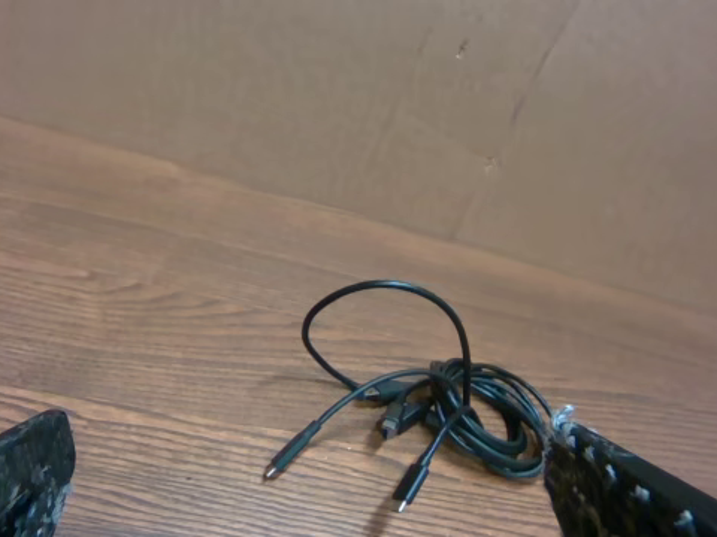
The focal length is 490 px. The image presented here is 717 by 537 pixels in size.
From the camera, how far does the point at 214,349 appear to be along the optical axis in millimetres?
335

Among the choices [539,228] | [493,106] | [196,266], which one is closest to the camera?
[196,266]

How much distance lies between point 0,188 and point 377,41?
1.325 ft

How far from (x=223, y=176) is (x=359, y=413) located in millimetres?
366

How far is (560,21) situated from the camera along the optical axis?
1.826 ft

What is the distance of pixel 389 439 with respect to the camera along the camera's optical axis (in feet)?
1.071

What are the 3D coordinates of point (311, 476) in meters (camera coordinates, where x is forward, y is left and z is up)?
(0.281, 0.028, -0.121)

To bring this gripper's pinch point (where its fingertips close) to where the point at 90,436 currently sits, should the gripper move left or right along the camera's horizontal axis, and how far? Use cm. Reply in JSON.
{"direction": "left", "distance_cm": 13.4}

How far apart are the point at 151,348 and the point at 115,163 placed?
29.2 cm

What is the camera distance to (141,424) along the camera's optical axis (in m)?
0.265

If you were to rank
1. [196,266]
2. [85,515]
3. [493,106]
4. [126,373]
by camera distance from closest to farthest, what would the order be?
[85,515] < [126,373] < [196,266] < [493,106]

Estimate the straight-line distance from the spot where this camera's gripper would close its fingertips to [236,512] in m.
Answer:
0.184

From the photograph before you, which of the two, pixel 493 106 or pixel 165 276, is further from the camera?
pixel 493 106

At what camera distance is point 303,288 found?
441mm

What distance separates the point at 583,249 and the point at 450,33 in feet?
1.186

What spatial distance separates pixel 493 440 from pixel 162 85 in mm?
483

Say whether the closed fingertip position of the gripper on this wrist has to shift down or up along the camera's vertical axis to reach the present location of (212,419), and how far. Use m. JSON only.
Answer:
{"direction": "down", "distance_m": 0.058}

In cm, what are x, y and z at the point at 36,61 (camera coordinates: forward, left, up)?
(48.9, 34.5, 22.2)

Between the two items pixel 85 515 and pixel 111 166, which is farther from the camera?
pixel 111 166

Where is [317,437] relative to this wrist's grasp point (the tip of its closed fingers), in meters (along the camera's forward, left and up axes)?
(0.211, 0.017, -0.073)

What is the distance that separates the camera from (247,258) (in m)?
0.450

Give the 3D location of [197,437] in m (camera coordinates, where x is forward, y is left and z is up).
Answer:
(0.272, 0.093, -0.098)

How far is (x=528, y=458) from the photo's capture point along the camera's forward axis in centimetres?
35.8

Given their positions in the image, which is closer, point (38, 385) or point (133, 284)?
point (38, 385)

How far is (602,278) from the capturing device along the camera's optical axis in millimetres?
747

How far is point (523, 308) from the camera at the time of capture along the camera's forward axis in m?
0.575

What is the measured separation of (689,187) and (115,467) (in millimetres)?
754
